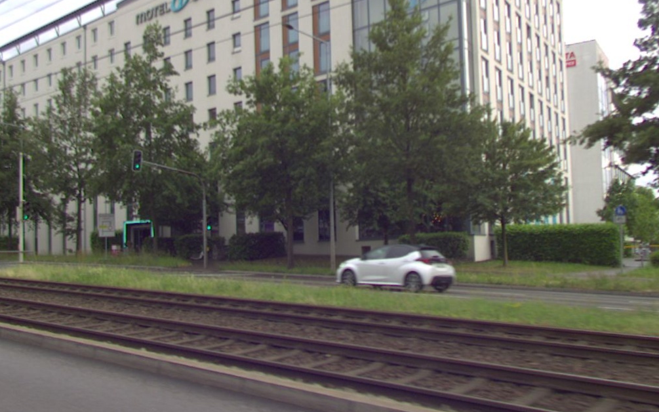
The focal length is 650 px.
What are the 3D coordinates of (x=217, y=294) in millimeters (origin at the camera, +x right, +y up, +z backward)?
(-2897, -2224, -16736)

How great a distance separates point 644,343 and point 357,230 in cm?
3458

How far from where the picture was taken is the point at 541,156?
3301 centimetres

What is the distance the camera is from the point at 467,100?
2573 centimetres

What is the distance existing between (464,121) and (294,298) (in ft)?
44.4

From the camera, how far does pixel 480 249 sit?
39326mm

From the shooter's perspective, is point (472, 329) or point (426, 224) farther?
point (426, 224)

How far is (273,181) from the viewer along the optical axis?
3171 centimetres

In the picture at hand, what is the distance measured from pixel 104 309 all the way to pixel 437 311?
7.16 metres

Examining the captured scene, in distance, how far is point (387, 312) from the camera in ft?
43.2

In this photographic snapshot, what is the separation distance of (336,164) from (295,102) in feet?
14.2

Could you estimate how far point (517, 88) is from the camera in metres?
48.7

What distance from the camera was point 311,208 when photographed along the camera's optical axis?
41969mm

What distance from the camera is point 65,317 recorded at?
1255 cm

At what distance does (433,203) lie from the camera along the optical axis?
38243mm

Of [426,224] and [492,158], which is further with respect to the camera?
[426,224]

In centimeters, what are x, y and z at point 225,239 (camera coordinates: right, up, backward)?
(-816, -259, -5113)

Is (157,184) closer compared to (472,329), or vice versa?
(472,329)

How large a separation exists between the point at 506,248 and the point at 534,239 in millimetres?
6147

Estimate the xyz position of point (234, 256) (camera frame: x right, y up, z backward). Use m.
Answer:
(-6.43, -3.33, -43.74)

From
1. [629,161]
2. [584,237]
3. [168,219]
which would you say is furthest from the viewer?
[168,219]

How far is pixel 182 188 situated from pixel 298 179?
1549 centimetres

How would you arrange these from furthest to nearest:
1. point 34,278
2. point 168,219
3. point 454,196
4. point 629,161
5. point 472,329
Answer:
1. point 168,219
2. point 454,196
3. point 34,278
4. point 629,161
5. point 472,329
